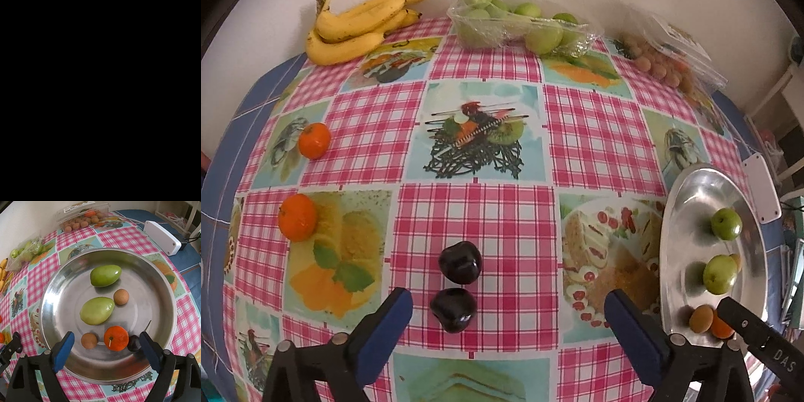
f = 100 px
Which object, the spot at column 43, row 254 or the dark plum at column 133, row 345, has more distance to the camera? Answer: The spot at column 43, row 254 is further.
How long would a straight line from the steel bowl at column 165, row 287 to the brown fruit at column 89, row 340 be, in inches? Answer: Around 5.6 inches, point to point.
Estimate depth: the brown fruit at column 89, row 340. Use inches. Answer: Depth: 5.1 inches.
